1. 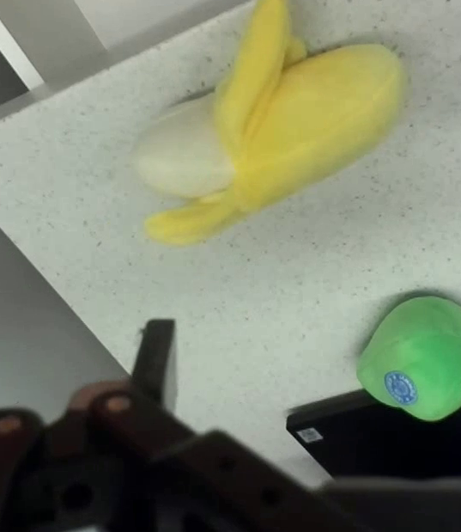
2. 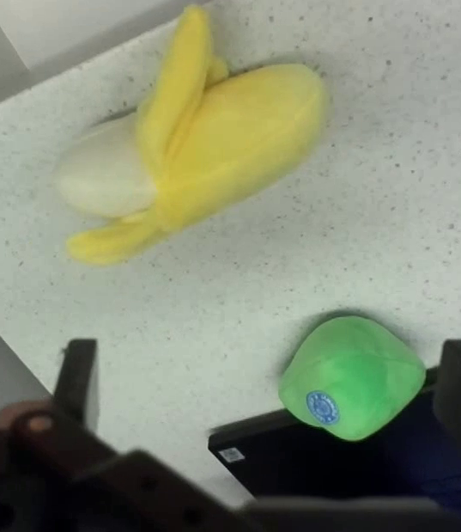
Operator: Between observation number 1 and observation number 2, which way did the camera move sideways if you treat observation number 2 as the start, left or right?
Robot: left
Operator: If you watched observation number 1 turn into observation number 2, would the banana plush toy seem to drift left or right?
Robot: left
